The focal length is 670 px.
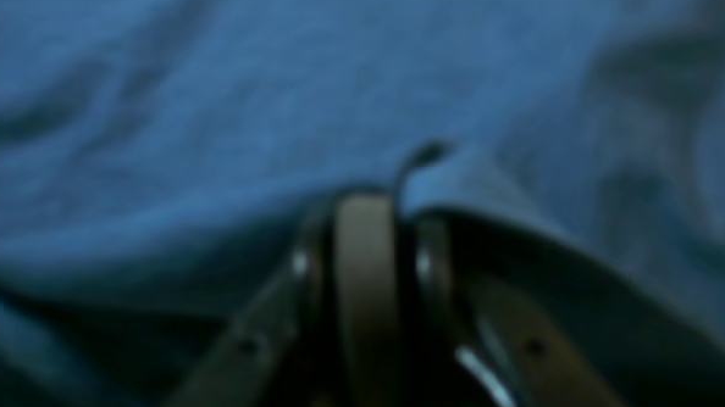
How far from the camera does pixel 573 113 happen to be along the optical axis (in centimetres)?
23.7

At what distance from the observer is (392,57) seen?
0.284 m

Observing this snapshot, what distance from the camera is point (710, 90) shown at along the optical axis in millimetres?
252

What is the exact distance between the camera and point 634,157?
224 millimetres

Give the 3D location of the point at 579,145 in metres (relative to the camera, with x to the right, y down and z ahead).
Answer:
(0.073, -0.019, 0.226)

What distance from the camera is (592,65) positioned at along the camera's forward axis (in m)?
0.257

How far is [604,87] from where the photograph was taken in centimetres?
25.2

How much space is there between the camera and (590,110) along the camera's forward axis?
0.785 feet

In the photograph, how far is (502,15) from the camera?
28.9 cm

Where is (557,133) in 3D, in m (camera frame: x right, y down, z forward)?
(0.067, -0.023, 0.231)

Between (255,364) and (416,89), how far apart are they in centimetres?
20.1

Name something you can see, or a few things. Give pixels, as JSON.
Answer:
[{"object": "t-shirt", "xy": [161, 37]}]
